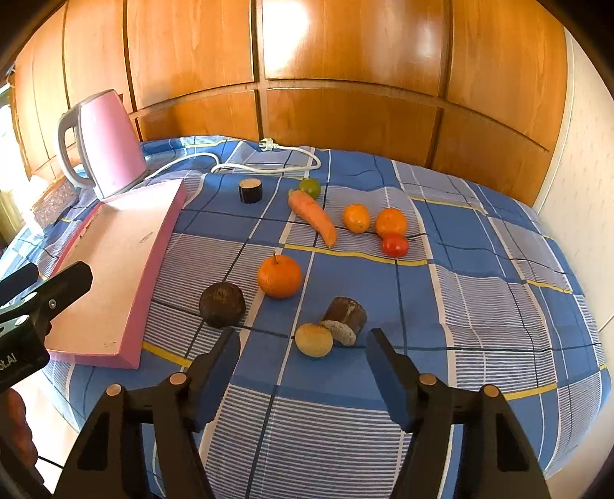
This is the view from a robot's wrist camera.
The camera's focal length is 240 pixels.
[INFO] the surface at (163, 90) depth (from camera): 15.3 inches
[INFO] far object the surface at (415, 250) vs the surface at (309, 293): the surface at (415, 250)
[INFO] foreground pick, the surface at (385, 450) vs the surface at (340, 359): the surface at (385, 450)
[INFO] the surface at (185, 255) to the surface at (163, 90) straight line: 19.5 inches
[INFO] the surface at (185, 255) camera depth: 9.8 inches
